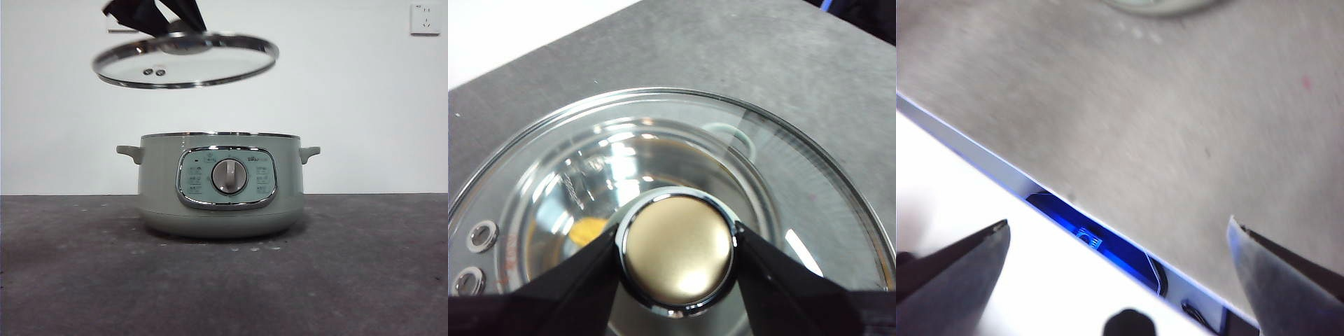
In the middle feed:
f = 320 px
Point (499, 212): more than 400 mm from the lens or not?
no
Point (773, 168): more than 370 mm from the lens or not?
no
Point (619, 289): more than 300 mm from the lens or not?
no
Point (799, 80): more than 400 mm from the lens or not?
yes
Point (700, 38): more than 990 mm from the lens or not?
no
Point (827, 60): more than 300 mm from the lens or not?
yes
